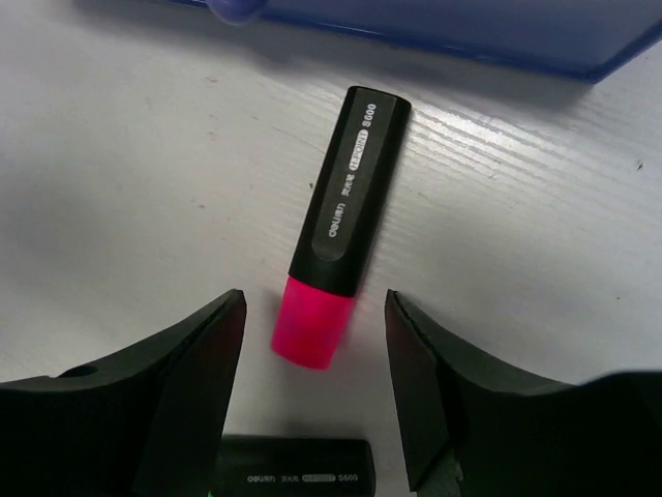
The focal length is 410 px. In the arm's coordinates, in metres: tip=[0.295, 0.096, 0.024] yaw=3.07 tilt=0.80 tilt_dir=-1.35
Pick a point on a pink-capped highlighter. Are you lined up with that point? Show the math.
Pink-capped highlighter: at (334, 245)
Going straight down, the gripper lands at: (315, 299)
Gap right in the image: about 0.008 m
Gap up in the image: about 0.021 m
Image right, in the arm's axes = (cos(yaw), sin(yaw)) = (cos(3.07), sin(3.07)) = (-0.997, 0.072)
Image up, in the arm's axes = (-sin(yaw), cos(yaw)) = (-0.072, -0.997)
Move = gap right * image right + gap up * image up = 0.008 * (-0.997, 0.072) + 0.021 * (-0.072, -0.997) = (-0.009, -0.020) m
Goal = tip + move = (0.295, 0.096) + (-0.009, -0.020) = (0.286, 0.076) m
Distance to move = sqrt((-0.009)^2 + (-0.020)^2) = 0.022 m
Lined up (within 0.02 m)? 0.022 >= 0.02, so no
